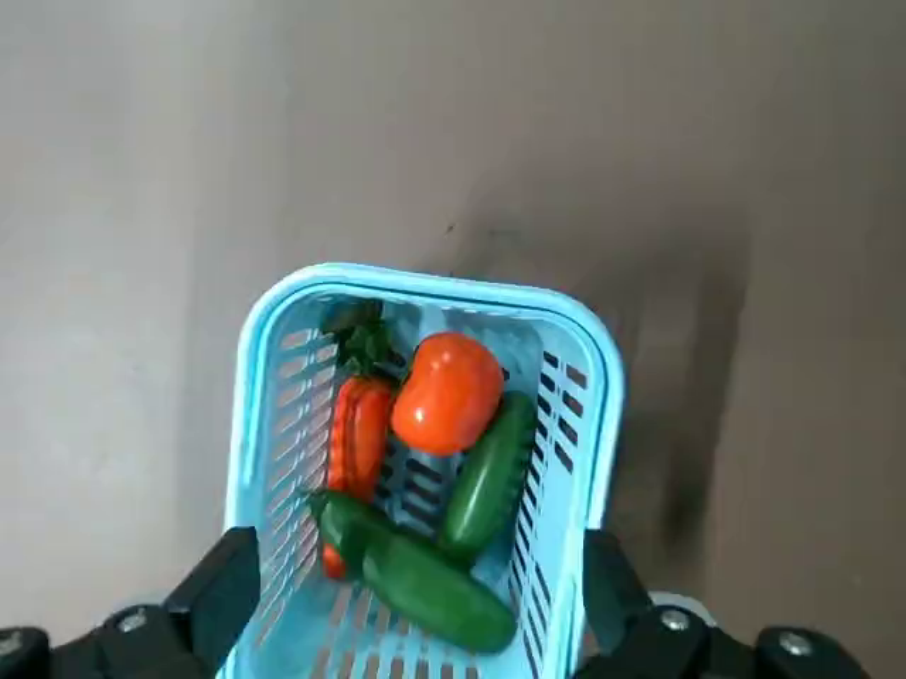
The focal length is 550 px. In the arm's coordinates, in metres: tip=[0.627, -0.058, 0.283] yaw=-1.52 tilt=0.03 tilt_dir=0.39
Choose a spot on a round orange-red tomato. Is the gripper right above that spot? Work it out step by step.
Round orange-red tomato: at (446, 395)
Where the gripper would land: (445, 396)
Error right in the image ≈ 0.001 m
Error up in the image ≈ 0.001 m
Image right, in the arm's axes = (cos(yaw), sin(yaw)) = (cos(-1.52), sin(-1.52)) = (0.051, -0.999)
Image up, in the arm's axes = (-sin(yaw), cos(yaw)) = (0.999, 0.051)
Move = error right × image right + error up × image up = 0.001 × (0.051, -0.999) + 0.001 × (0.999, 0.051) = (0.001, -0.001) m
New position = tip + move = (0.627, -0.058) + (0.001, -0.001) = (0.628, -0.059) m
Distance to move = √(0.001² + (-0.001)²) = 0.001 m
Lined up (within 0.02 m)? 0.001 < 0.02, so yes
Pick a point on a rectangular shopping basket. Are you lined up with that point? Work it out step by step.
Rectangular shopping basket: at (423, 283)
Where the gripper would land: (445, 396)
Error right in the image ≈ -0.008 m
Error up in the image ≈ 0.073 m
Image right, in the arm's axes = (cos(yaw), sin(yaw)) = (cos(-1.52), sin(-1.52)) = (0.051, -0.999)
Image up, in the arm's axes = (-sin(yaw), cos(yaw)) = (0.999, 0.051)
Move = error right × image right + error up × image up = -0.008 × (0.051, -0.999) + 0.073 × (0.999, 0.051) = (0.073, 0.012) m
New position = tip + move = (0.627, -0.058) + (0.073, 0.012) = (0.700, -0.046) m
Distance to move = √(0.073² + 0.012²) = 0.074 m
Lined up (within 0.02 m)? 0.074 ≥ 0.02, so no
